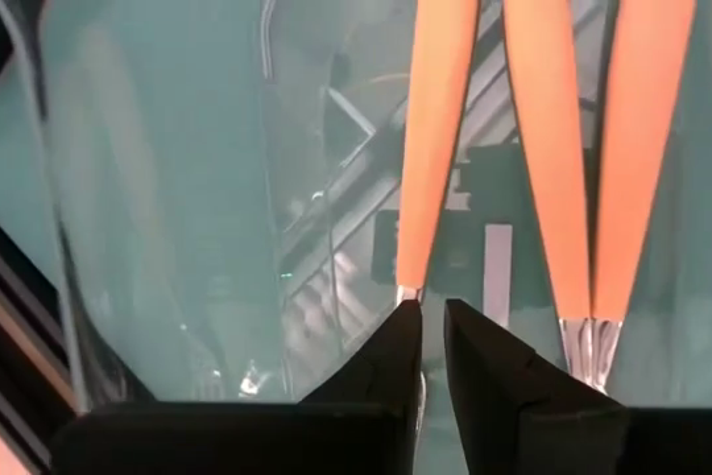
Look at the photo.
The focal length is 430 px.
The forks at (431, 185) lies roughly 5.3 cm from the fingertips.
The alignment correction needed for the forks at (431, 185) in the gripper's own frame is 0.4 cm to the right and 2.3 cm up.
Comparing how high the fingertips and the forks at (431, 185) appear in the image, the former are lower.
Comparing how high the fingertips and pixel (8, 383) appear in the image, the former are higher.
